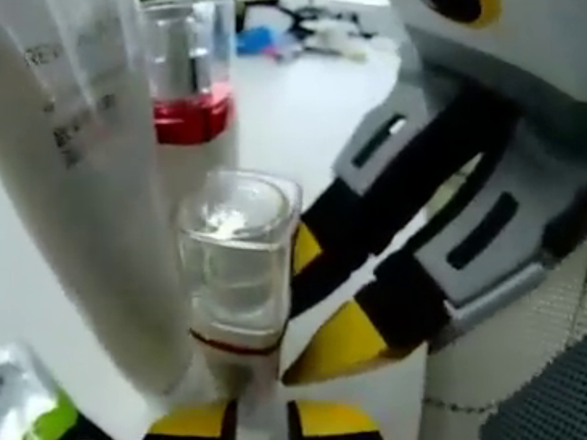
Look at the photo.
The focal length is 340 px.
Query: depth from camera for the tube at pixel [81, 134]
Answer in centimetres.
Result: 5.9 cm
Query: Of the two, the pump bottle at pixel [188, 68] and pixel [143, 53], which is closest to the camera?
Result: Pixel [143, 53]
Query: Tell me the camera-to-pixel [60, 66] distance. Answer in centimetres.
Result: 5.0 cm
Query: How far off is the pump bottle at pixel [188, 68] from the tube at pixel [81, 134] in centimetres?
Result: 5.1 cm
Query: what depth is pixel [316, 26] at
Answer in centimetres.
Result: 91.9 cm
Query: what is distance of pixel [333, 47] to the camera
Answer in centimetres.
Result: 87.1 cm
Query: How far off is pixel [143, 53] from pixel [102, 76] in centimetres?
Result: 1.9 cm
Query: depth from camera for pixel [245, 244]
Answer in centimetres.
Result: 7.3 cm
